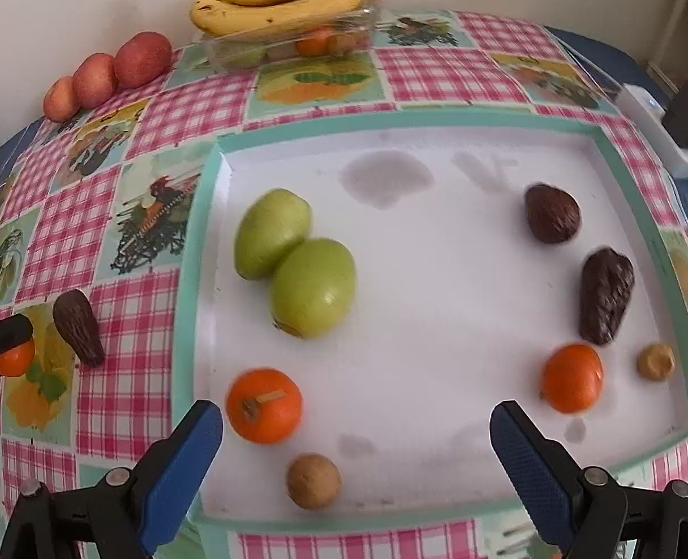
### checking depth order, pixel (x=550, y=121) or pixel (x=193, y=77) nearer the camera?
Pixel (x=550, y=121).

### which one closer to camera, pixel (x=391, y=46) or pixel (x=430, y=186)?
Pixel (x=430, y=186).

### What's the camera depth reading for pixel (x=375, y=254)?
Approximately 19.3 cm.

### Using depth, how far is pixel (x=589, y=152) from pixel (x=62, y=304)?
Approximately 39.4 cm.

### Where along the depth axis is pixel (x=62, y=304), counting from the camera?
Approximately 17.0 cm.

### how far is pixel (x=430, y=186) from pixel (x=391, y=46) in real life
Approximately 21.2 cm.

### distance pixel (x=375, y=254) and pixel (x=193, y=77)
Approximately 31.4 cm.

